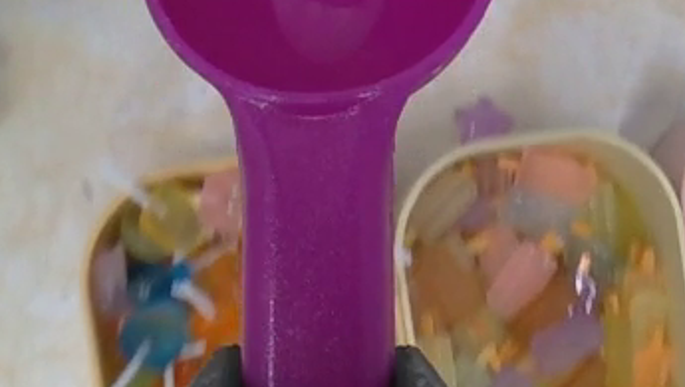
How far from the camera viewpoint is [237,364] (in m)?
0.130

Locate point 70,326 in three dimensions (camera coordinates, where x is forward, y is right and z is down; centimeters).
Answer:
(31.4, -10.0, 4.9)

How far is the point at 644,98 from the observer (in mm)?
344

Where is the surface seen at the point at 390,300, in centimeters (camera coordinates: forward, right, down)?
(12.7, 0.7, 1.6)

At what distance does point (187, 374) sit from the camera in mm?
281

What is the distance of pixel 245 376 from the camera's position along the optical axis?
124mm

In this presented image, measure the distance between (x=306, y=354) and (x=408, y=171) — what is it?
0.214m

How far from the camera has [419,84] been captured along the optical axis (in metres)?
0.132

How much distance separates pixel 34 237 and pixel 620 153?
0.693 ft

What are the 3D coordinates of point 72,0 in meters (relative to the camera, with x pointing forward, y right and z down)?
(0.322, -0.100, -0.071)

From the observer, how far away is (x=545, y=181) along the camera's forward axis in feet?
1.011

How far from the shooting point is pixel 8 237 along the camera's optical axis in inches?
12.34

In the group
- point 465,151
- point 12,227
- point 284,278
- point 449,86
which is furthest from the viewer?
point 449,86

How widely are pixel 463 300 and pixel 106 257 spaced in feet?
0.398

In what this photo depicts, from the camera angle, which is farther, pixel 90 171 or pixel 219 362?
pixel 90 171

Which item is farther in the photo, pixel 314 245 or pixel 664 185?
pixel 664 185

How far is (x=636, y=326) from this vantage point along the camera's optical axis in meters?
0.304

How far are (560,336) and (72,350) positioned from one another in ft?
0.580

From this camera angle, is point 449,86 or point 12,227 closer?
point 12,227

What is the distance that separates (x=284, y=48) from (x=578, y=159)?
192 millimetres

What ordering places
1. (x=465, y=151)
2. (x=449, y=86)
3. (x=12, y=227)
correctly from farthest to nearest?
(x=449, y=86) > (x=12, y=227) > (x=465, y=151)

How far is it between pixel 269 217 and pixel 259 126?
0.014m

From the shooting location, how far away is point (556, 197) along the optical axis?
0.310 m
